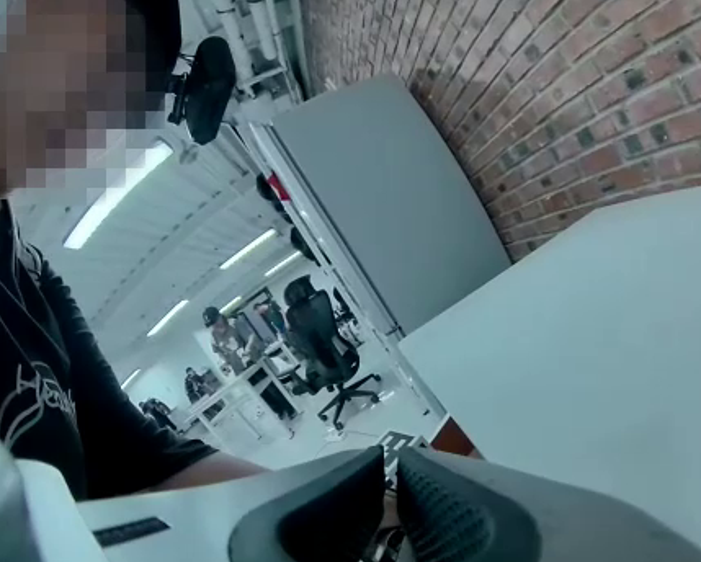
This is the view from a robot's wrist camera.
The distance of the surface at x=254, y=257 from the black office chair near x=324, y=347 is about 2.54 m.
Comparing how far the surface at x=567, y=128 and the surface at x=428, y=376 are from the camera, the nearer is the surface at x=428, y=376.
Checking the surface at x=254, y=257 against the black office chair near x=324, y=347, the farther from the camera turns out to be the surface at x=254, y=257.
Judging by eye, the surface at x=270, y=105 is 2.04 m from the camera.
For the surface at x=381, y=365 versus the surface at x=580, y=412, closer to the camera is the surface at x=580, y=412.
The surface at x=528, y=205 is at a depth of 0.70 m.
